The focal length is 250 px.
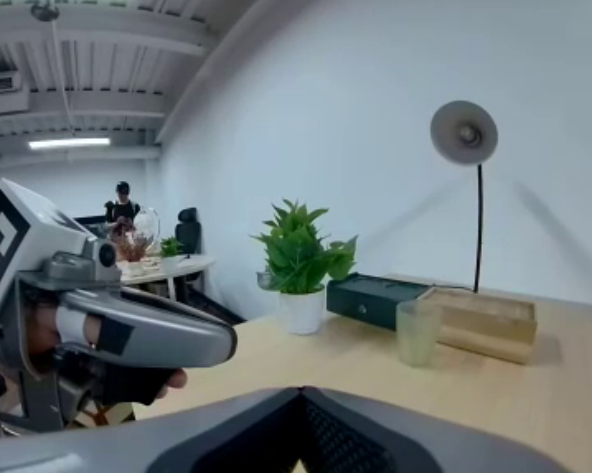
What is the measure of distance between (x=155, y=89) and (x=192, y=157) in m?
1.433

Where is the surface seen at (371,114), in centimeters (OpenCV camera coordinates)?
(32.1, -53.2, 101.4)

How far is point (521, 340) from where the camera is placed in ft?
0.963

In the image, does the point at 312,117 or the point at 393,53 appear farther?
the point at 312,117

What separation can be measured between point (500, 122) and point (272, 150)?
1.222 meters

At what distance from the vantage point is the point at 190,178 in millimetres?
2760

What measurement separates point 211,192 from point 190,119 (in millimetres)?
1079

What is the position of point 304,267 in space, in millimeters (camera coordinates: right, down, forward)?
(16, 61, 484)

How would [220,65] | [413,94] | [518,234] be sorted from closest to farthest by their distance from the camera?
1. [518,234]
2. [413,94]
3. [220,65]

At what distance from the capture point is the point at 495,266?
2.236 feet

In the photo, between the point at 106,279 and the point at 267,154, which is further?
the point at 267,154

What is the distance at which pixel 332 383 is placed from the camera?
1.082ft

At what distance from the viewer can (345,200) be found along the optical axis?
115.9cm

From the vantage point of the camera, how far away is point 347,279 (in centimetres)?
65.4

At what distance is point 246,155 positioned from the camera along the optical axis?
5.920 ft

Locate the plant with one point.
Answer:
[299, 261]

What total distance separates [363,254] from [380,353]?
72.4cm

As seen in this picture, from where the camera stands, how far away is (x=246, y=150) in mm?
1796
